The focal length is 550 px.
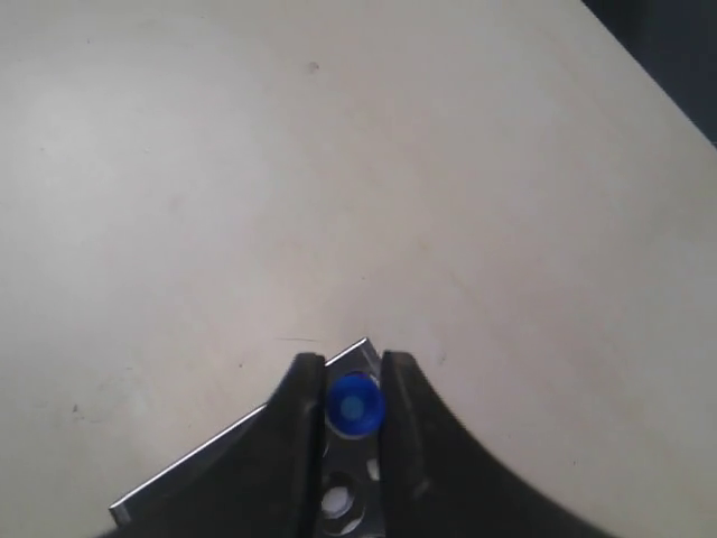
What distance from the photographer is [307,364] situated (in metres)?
0.107

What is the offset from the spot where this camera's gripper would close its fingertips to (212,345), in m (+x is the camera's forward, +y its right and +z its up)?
(0.175, -0.077, -0.021)

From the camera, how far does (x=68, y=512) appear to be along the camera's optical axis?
0.868 ft

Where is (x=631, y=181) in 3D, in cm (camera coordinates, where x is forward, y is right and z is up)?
(35.1, 17.3, 4.1)

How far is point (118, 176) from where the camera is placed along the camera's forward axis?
320 millimetres

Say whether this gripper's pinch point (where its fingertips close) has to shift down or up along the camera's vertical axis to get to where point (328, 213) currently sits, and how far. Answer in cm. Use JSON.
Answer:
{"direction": "up", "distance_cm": 5.1}

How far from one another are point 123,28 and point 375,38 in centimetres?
16.1

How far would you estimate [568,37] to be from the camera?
1.250ft

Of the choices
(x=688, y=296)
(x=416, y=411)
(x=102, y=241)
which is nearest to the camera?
(x=416, y=411)

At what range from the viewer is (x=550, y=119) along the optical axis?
36.0 centimetres

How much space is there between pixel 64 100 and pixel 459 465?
340mm

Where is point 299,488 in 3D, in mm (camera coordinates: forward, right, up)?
(69, -7, -30)

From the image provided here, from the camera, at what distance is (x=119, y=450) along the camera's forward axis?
0.902ft

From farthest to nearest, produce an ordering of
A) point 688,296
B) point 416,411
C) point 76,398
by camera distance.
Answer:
point 688,296 → point 76,398 → point 416,411

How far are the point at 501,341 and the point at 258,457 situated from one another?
0.841 feet

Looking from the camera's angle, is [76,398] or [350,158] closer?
[76,398]

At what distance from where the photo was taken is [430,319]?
313 mm

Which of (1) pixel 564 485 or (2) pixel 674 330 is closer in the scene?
(1) pixel 564 485

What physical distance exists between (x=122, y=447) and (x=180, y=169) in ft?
0.503

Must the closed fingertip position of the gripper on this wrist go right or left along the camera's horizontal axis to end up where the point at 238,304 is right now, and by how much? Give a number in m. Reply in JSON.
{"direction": "left", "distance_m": 0.065}

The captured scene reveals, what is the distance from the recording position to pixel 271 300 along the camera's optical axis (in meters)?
0.306

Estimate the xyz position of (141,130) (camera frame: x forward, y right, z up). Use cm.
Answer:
(33.1, -12.8, 6.9)

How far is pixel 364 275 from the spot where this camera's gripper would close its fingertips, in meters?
0.197

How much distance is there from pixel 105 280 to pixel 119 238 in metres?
0.025

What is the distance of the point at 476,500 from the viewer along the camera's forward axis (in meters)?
0.067

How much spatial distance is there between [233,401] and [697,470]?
25.2cm
